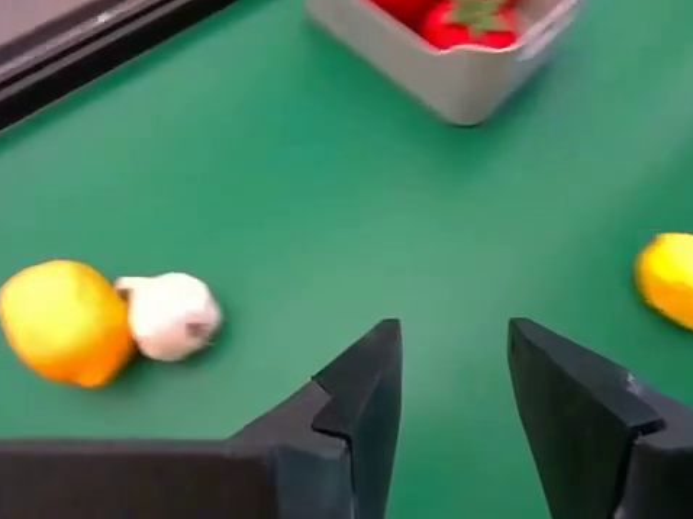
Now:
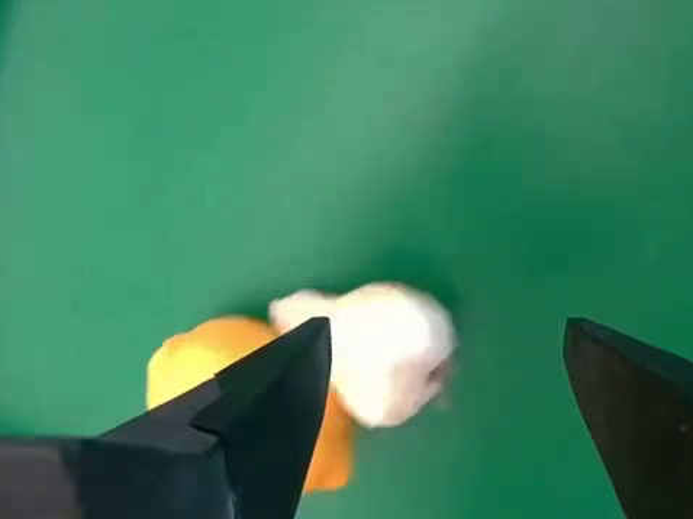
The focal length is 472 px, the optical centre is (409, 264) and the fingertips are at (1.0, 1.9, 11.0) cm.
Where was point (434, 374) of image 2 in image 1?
[195, 330]
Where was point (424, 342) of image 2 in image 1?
[195, 307]
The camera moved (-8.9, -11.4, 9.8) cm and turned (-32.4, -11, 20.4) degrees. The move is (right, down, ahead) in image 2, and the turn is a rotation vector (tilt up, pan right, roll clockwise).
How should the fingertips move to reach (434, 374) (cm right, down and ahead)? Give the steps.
Match in image 1: (195, 330)
Lens distortion: small
Without the rotation = (195, 330) rotated by (32.4, 11, -20.4) degrees = (278, 117)
Disparity in y = 117 - 374 = -257 px
Pixels from centre = 117 - 264 = -147 px
Depth = (focal length * move down - pixels from centre * move ahead) / disparity = (472 * (-11.4) - (-147) * 9.8) / (-257) = (-5380.8 - (-1440.6)) / (-257) = -3940.2 / (-257) = 15.3 cm
Right of the camera = (x - centre x) * depth / focal length = (434 - 409) * 15.3 / 472 = 0.8 cm
Down from the camera = (y - centre y) * depth / focal length = (374 - 264) * 15.3 / 472 = 3.6 cm
Offset = (right, down, depth) - fingertips = (0.8, 3.6, 15.3) - (1.0, 1.9, 11.0) = (-0.2, 1.7, 4.3) cm
Would the fingertips close on that exact spot? no
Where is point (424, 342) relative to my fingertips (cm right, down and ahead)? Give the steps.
Match in image 1: (195, 307)
Lens distortion: small
Without the rotation = (195, 307) rotated by (32.4, 11, -20.4) degrees = (266, 95)
Disparity in y = 95 - 342 = -247 px
Pixels from centre = 95 - 264 = -169 px
Depth = (focal length * move down - pixels from centre * move ahead) / disparity = (472 * (-11.4) - (-169) * 9.8) / (-247) = (-5380.8 - (-1656.2)) / (-247) = -3724.6 / (-247) = 15.1 cm
Right of the camera = (x - centre x) * depth / focal length = (424 - 409) * 15.1 / 472 = 0.5 cm
Down from the camera = (y - centre y) * depth / focal length = (342 - 264) * 15.1 / 472 = 2.5 cm
Offset = (right, down, depth) - fingertips = (0.5, 2.5, 15.1) - (1.0, 1.9, 11.0) = (-0.5, 0.6, 4.1) cm
Would the fingertips close on that exact spot? no
